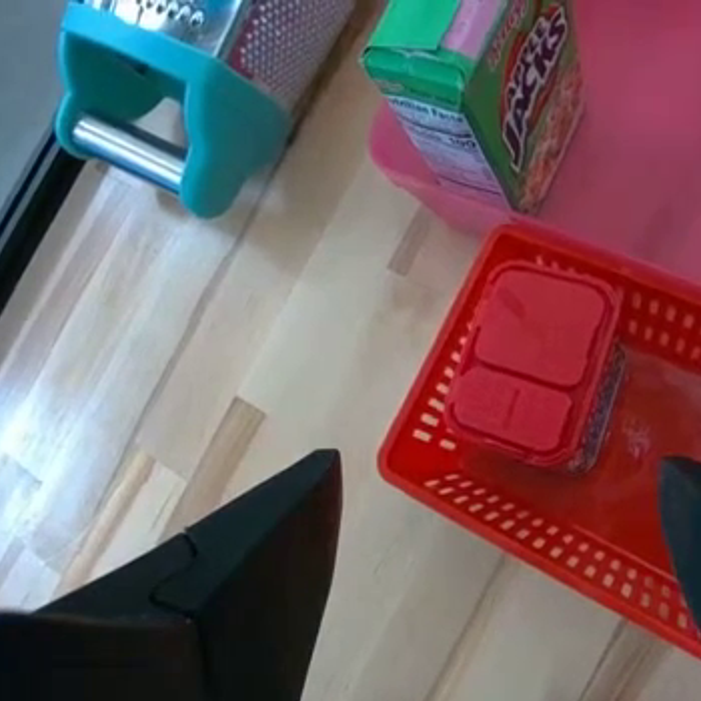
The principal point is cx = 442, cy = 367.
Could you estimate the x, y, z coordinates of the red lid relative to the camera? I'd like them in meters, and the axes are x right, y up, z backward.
(0.033, 0.009, -0.217)
